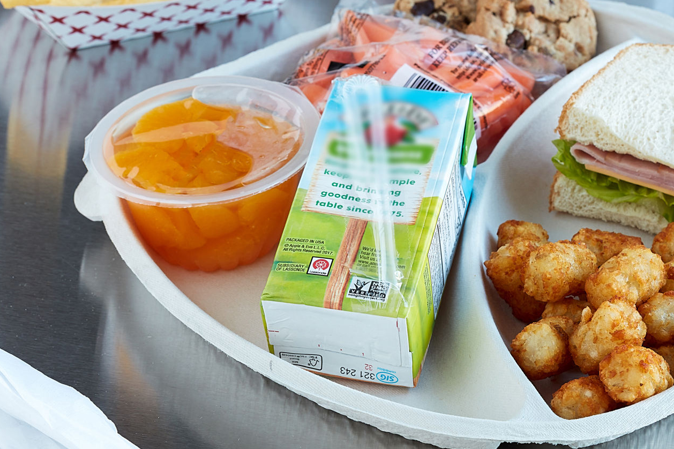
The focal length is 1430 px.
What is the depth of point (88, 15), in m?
0.567
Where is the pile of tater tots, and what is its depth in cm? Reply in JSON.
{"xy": [635, 307], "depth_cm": 44.1}
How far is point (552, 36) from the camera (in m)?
0.559
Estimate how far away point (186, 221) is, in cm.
45.9
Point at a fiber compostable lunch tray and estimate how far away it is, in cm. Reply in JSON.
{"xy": [479, 315], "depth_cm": 44.7}
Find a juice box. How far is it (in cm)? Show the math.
Position in the image: (372, 232)
Edge pixels: (329, 373), (413, 90)
Apparent size = √((413 − 329)² + (373 − 90)²) = 295 px
Actual size ≈ 9.0 cm
Depth = focal length × actual size ÷ apparent size = 1430 × 9.0 ÷ 295 = 43.6 cm
